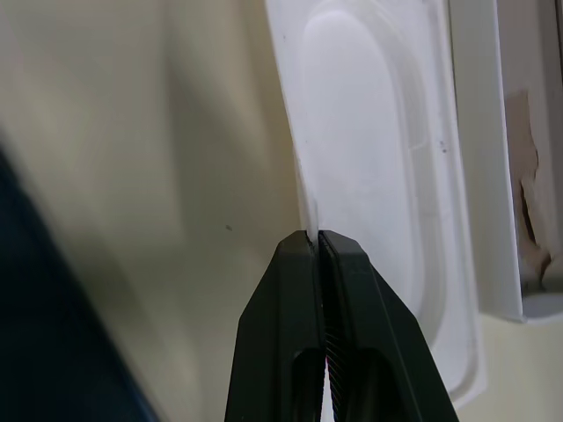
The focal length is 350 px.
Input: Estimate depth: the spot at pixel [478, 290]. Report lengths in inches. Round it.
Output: Its depth is about 6 in.
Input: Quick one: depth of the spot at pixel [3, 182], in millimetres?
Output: Roughly 81 mm from the viewpoint.
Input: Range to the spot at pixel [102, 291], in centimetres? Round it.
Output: Close to 9 cm.
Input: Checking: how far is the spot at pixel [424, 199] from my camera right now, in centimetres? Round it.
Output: Maybe 15 cm.
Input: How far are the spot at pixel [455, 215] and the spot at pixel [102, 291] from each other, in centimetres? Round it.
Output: About 14 cm, straight-line.
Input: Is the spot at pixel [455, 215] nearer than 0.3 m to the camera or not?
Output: yes
